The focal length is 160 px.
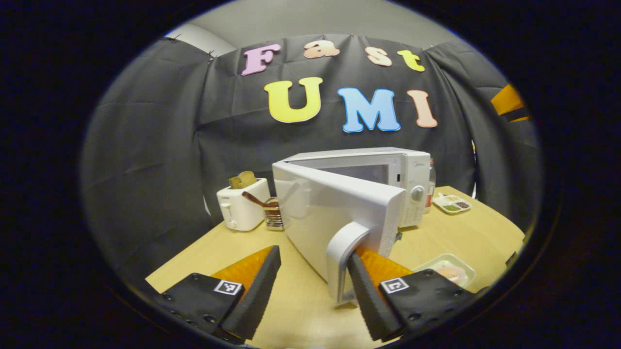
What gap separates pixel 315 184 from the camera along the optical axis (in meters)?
0.209

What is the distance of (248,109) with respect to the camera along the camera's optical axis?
2.567 feet

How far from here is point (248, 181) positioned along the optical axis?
58.3cm

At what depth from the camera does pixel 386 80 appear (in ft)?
2.413

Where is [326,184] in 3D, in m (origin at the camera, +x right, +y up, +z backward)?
(0.020, -0.011, -0.183)

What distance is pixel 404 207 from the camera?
1.277 feet

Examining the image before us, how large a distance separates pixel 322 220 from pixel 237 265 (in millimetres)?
138

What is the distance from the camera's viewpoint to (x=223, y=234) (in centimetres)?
48.8

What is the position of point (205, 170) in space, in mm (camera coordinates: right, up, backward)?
(-635, 41, -795)

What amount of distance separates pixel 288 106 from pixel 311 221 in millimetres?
775

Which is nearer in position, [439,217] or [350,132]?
[439,217]

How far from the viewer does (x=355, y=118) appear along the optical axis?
789mm

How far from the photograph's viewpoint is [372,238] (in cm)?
12.4

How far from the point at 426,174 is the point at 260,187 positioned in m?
0.584

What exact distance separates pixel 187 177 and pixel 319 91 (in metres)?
0.948

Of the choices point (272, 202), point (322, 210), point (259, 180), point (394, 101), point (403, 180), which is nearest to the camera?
point (322, 210)

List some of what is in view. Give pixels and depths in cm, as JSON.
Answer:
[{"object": "door handle", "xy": [342, 261], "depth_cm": 11.8}]

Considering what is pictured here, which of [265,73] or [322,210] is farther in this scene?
[265,73]
